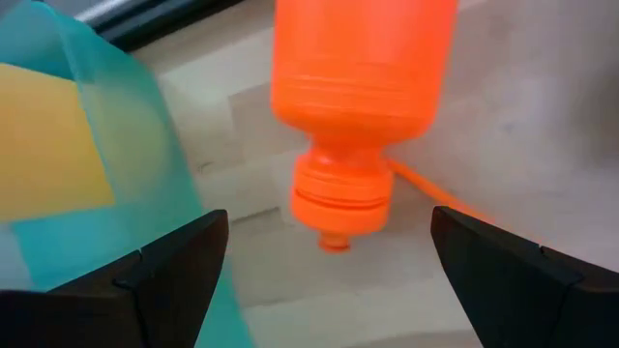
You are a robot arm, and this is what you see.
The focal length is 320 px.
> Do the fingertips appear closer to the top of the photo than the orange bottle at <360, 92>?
No.
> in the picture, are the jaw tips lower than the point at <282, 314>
No.
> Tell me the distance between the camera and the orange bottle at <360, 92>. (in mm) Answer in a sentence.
From the viewpoint of this photo, the orange bottle at <360, 92> is 114 millimeters away.
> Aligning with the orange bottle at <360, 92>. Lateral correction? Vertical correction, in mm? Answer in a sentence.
Lining the jaws up with the orange bottle at <360, 92> requires a translation of 9 millimeters to the right and 43 millimeters up.
